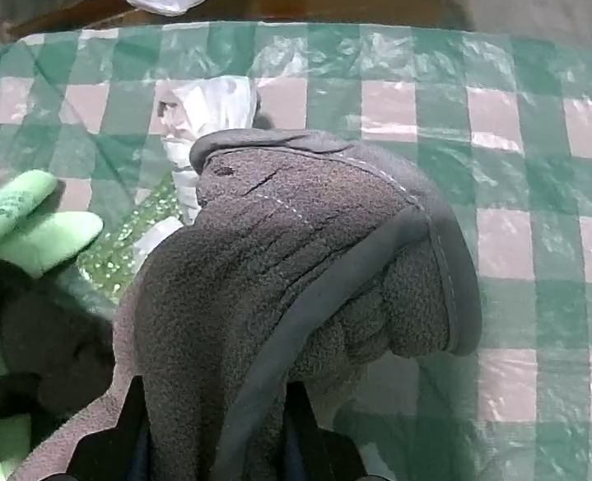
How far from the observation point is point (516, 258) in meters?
0.237

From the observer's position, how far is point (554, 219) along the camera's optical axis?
0.793 ft

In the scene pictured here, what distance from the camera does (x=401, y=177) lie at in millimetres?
112

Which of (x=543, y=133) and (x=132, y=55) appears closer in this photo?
(x=543, y=133)

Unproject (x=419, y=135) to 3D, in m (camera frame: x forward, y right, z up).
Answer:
(0.261, 0.066, 0.055)

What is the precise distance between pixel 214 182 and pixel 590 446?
20.7 cm

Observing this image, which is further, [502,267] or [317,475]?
[502,267]

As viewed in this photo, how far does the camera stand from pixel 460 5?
32.53 inches

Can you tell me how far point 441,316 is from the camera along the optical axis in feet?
0.380

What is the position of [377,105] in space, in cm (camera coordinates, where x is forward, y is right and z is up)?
(26.7, 4.5, 7.2)

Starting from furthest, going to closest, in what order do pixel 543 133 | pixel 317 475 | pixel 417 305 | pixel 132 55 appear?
pixel 132 55
pixel 543 133
pixel 417 305
pixel 317 475

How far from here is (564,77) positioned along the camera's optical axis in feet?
0.851

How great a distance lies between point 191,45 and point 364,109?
108 millimetres

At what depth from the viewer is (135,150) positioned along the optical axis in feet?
0.878

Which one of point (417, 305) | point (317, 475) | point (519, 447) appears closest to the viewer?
point (317, 475)

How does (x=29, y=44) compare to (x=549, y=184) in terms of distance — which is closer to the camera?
(x=549, y=184)

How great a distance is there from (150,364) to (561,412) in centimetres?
19.4

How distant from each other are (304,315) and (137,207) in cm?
17.7

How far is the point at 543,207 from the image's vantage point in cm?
24.4

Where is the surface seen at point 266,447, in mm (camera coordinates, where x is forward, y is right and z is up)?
(102, -5, -44)

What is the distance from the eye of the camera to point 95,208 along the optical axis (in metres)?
0.254

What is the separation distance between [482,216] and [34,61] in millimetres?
285

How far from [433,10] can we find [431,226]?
50.1cm
